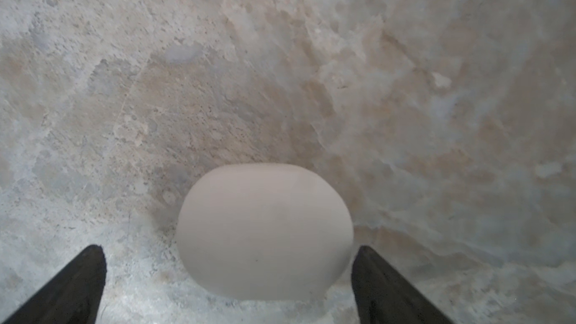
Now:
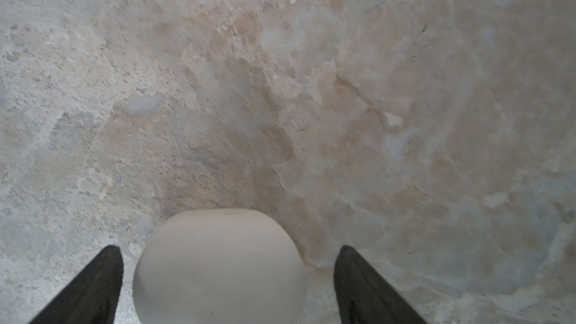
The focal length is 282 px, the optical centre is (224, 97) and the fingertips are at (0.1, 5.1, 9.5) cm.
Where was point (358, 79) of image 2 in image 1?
[405, 36]
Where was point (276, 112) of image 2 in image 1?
[317, 67]
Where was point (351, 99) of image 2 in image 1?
[397, 57]
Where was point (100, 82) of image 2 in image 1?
[138, 30]
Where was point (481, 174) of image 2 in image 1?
[534, 142]
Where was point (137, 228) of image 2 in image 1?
[171, 177]
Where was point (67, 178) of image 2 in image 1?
[103, 124]
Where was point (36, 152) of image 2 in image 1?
[74, 97]
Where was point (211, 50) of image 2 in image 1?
[252, 1]
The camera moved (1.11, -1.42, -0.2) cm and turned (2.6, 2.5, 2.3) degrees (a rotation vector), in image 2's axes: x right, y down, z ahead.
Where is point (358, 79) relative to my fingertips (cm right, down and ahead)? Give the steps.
Same point in image 1: (405, 36)
Lens distortion: small
Corrected for the turn = (405, 36) rotated by (-2.6, -2.5, -2.3) degrees = (384, 44)
Disparity in y = 44 - 79 = -35 px
Pixels from centre = 44 - 97 = -53 px
Depth = (focal length * move down - pixels from centre * move ahead) / disparity = (282 * (-1.42) - (-53) * (-0.2)) / (-35) = (-400.44 - 10.6) / (-35) = -411.04 / (-35) = 11.7 cm
Right of the camera = (x - centre x) * depth / focal length = (358 - 224) * 11.7 / 282 = 5.6 cm
Down from the camera = (y - centre y) * depth / focal length = (79 - 97) * 11.7 / 282 = -0.7 cm
From the fingertips = (right, down, depth) - fingertips = (5.6, -0.7, 11.7) - (0.1, 5.1, 9.5) = (5.5, -5.8, 2.2) cm
Between the fingers? no
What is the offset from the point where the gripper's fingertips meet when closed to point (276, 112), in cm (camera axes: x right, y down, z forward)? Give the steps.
Same point in image 1: (317, 67)
Lens distortion: small, but non-square pixels can throw off triangulation
Estimated depth ~ 12.6 cm
Right of the camera = (x - centre x) * depth / focal length = (276 - 224) * 12.6 / 282 = 2.3 cm
Down from the camera = (y - centre y) * depth / focal length = (112 - 97) * 12.6 / 282 = 0.7 cm
From the fingertips = (right, down, depth) - fingertips = (2.3, 0.7, 12.6) - (0.1, 5.1, 9.5) = (2.2, -4.4, 3.1) cm
Between the fingers? no
